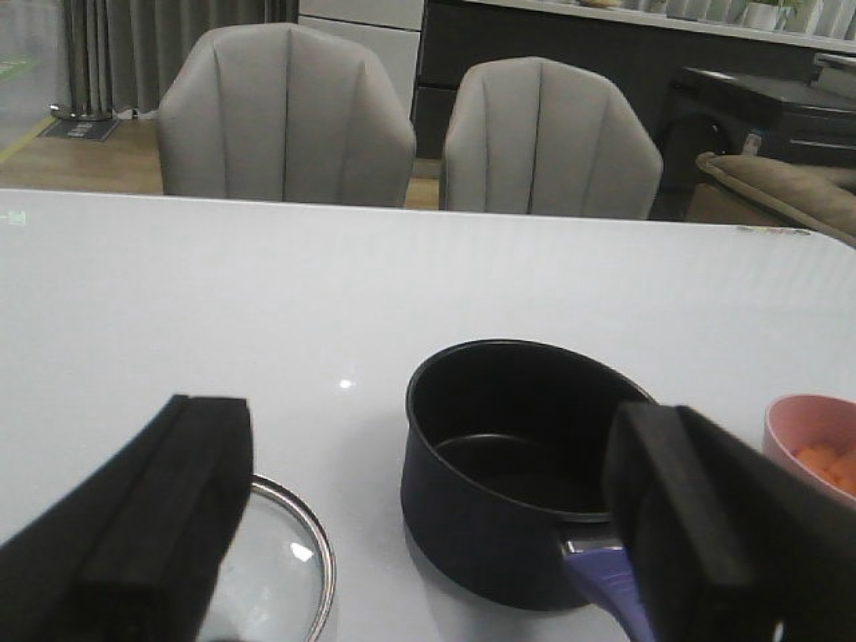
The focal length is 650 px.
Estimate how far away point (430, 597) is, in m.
0.380
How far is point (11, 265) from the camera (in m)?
0.654
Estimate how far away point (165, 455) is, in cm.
8.8
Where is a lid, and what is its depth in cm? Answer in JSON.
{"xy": [277, 569], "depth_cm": 38.6}
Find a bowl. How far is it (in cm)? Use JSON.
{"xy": [809, 428], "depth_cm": 52.3}
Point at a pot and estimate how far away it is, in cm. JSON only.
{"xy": [503, 504], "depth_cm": 33.6}
